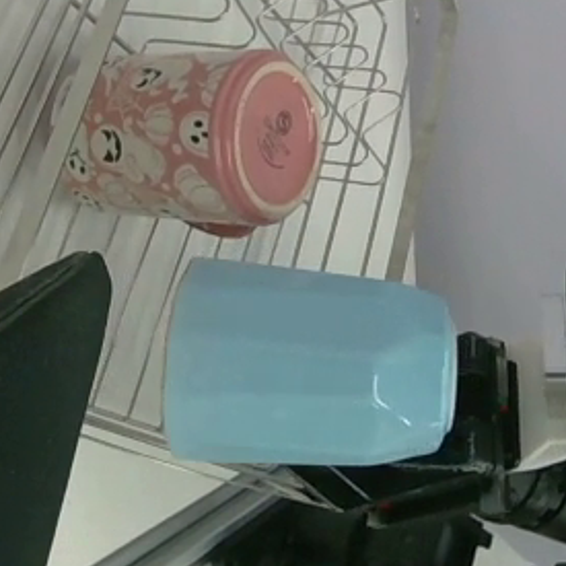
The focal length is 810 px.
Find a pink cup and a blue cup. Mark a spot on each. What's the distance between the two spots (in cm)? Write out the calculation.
Pink cup: at (192, 136), depth ≈ 36.4 cm
Blue cup: at (299, 367), depth ≈ 30.4 cm
Gap in the image plane ≈ 10.3 cm
Depth gap = 36.4 - 30.4 = 6.0 cm
Total distance = √(gap in the image plane² + depth gap²) = √(10.3² + 6.0²) = 11.9 cm
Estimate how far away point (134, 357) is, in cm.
50.8
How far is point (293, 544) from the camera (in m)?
0.623
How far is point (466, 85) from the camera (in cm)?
87.4
